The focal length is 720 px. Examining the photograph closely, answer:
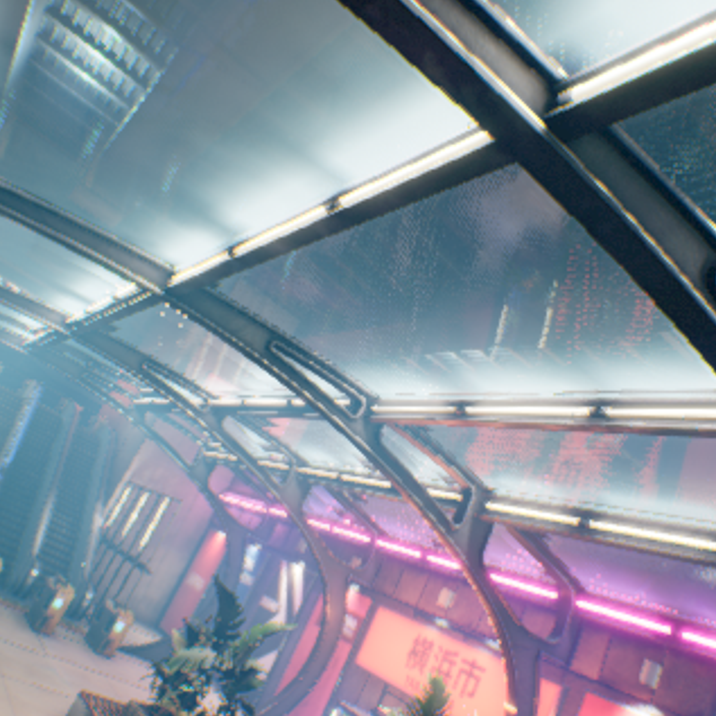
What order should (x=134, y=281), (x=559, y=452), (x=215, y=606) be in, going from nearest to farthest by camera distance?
(x=134, y=281) → (x=215, y=606) → (x=559, y=452)

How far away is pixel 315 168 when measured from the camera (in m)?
23.5

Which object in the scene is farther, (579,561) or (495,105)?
(579,561)

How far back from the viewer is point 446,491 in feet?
44.9

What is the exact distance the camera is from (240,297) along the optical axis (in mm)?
33775

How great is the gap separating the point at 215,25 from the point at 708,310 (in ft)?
48.3

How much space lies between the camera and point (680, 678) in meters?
12.2

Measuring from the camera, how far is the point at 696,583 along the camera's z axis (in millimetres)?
12980

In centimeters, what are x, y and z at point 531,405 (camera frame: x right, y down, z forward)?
(210, 57, 852)

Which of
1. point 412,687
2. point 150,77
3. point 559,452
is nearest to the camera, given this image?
point 412,687

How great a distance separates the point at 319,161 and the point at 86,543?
16801 millimetres

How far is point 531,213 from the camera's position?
19.8 meters

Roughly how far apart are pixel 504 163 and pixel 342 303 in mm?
27700

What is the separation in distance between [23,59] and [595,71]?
24.1 meters

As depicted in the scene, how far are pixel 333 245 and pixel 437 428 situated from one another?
15.8m

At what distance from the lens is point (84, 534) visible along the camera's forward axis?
28.9 metres

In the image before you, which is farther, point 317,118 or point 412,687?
point 317,118

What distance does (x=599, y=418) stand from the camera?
7.53 meters

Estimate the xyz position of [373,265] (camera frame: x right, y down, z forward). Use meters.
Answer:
(0.66, -3.40, 26.70)

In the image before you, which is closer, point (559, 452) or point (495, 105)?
point (495, 105)

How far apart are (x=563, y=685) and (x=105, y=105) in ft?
75.3

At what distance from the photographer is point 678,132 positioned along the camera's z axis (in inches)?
598

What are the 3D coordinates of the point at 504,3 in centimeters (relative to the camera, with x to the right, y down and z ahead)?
(286, -681, 1386)
